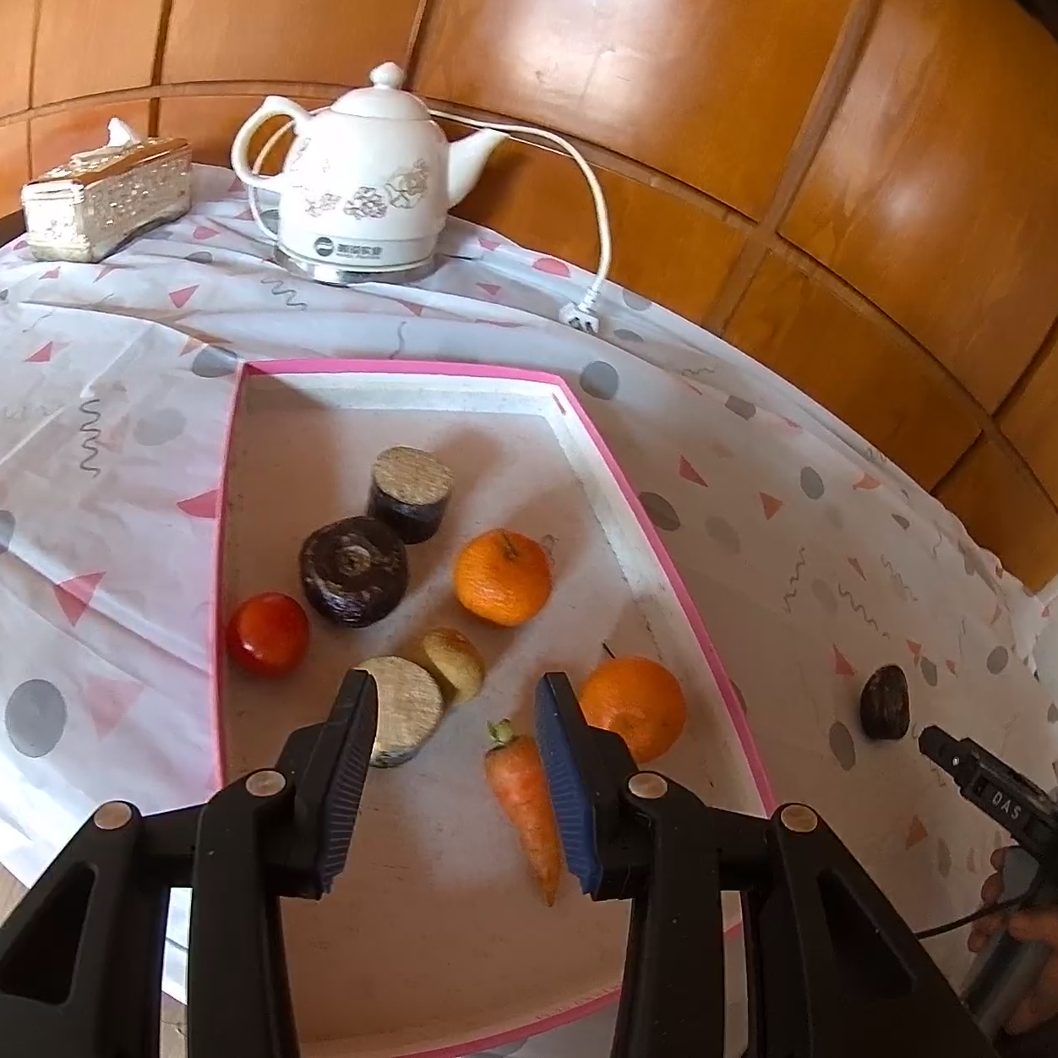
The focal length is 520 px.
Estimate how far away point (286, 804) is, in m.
0.072
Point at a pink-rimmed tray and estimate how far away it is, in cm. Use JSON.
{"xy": [660, 542], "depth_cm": 22.5}
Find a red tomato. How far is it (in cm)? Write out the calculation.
Location: (267, 646)
Edge pixels: (268, 592), (268, 678)
Size in the image = 678 - 592 = 86 px
Real size ≈ 2.9 cm
Distance = focal length × real size / size in the image = 520 × 2.9 / 86 = 17.5 cm
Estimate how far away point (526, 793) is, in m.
0.154
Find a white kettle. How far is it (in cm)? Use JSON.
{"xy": [372, 187], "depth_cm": 32.0}
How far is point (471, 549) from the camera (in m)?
0.197
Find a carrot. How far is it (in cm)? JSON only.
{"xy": [530, 804], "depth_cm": 15.3}
